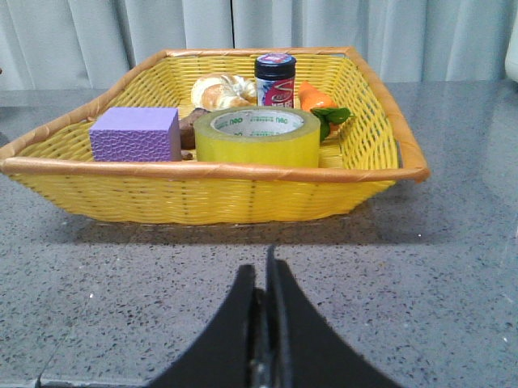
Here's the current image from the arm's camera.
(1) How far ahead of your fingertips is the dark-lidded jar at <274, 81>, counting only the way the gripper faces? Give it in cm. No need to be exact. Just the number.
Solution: 37
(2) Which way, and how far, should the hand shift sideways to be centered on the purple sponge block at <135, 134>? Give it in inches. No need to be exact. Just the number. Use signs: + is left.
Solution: 4
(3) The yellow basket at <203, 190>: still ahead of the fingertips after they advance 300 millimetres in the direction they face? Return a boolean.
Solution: False
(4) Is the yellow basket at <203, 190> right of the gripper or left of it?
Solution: left
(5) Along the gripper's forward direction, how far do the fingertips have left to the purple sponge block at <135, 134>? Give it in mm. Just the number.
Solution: 203
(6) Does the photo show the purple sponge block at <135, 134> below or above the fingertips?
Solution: Above
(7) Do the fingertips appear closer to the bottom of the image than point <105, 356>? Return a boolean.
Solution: False
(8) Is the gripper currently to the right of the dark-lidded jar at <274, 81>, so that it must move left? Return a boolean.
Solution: False
